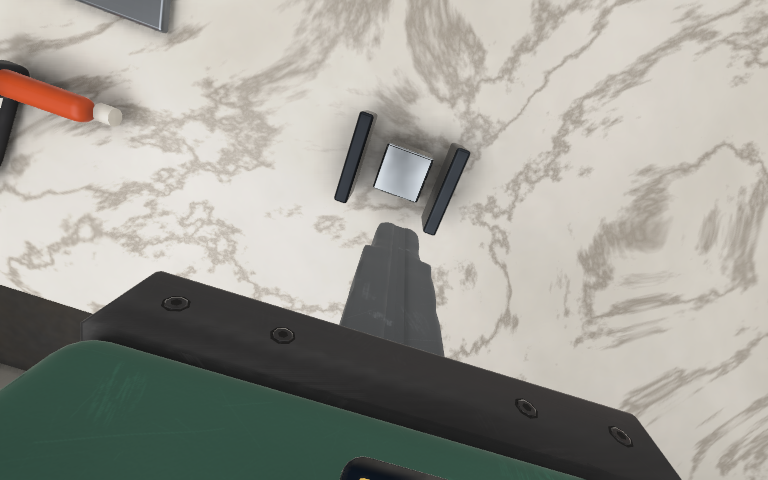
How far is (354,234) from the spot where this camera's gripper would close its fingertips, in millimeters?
244

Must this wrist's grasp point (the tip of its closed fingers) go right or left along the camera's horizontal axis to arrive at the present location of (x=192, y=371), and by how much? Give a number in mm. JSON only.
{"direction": "left", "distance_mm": 34}

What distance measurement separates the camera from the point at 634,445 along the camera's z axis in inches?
2.74

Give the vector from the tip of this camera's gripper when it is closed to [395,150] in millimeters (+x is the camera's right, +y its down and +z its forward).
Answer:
(7, -93, 161)

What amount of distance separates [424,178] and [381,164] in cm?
4.6

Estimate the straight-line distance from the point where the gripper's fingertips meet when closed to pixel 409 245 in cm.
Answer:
2.7

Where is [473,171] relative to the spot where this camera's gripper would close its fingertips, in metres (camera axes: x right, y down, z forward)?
(0.096, -0.080, 0.203)

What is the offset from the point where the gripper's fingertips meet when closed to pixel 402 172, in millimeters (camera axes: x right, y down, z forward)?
(14, -72, 169)

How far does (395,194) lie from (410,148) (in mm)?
50

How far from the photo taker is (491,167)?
0.386m

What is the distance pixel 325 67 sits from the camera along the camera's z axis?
0.360 meters

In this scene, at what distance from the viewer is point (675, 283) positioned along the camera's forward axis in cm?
42.3

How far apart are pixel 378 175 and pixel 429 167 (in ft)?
0.172

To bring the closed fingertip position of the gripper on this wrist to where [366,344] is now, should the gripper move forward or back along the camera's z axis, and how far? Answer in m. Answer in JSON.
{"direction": "back", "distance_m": 0.114}

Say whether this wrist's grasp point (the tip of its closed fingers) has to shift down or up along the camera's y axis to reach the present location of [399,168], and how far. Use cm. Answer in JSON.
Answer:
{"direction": "up", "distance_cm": 7.6}

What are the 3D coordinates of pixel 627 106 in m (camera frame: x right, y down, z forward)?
(0.249, -0.137, 0.356)

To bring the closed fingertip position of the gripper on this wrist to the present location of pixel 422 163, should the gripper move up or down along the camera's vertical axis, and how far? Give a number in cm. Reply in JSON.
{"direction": "up", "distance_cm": 8.0}

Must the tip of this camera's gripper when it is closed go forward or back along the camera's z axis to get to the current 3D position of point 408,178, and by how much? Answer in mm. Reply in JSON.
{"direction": "forward", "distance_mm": 171}

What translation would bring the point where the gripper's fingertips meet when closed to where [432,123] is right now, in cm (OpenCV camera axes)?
(4.8, -12.8, 18.8)

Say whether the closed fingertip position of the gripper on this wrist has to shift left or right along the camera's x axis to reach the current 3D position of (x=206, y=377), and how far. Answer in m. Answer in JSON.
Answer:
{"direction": "left", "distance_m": 0.032}
